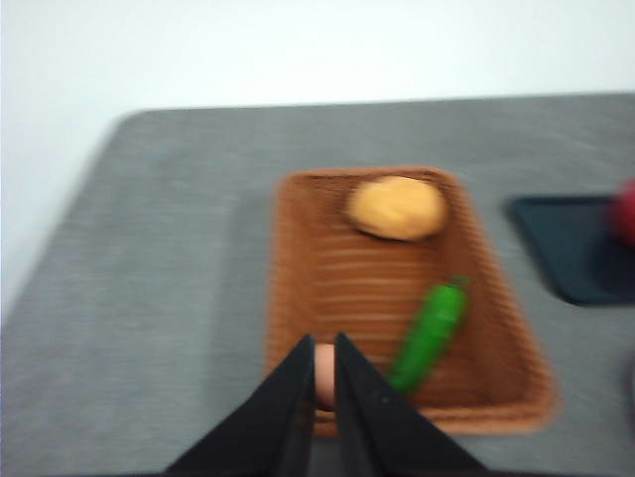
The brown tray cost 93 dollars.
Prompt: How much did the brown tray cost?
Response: The brown tray cost 93 dollars.

Prompt: Is the spot at pixel (x=581, y=283) located more distant from the camera compared to the spot at pixel (x=611, y=121)? Return JSON.
Response: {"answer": false}

Prompt: State how much farther from the camera the point @ (x=317, y=299) is than the spot at pixel (x=482, y=402). [centimetres] Return JSON.
Response: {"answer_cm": 8.8}

Prompt: Tell me the distance from the viewpoint to the spot at pixel (x=388, y=331). [centimetres] Return JSON.
Response: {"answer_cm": 40.6}

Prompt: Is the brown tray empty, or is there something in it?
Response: There are things in it

Prompt: What's the z-distance of the spot at pixel (x=191, y=288) from the camera (centimetres)? Return JSON.
Response: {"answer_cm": 46.4}

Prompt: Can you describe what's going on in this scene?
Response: A brown tray sits on a grey surface, holding a rounded yellow object and a long green one. To its right is a dark tray with something red, only partly in view. A black gripper reaches in from the bottom of the photo.

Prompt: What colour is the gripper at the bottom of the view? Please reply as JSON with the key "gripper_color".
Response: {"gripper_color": "black"}

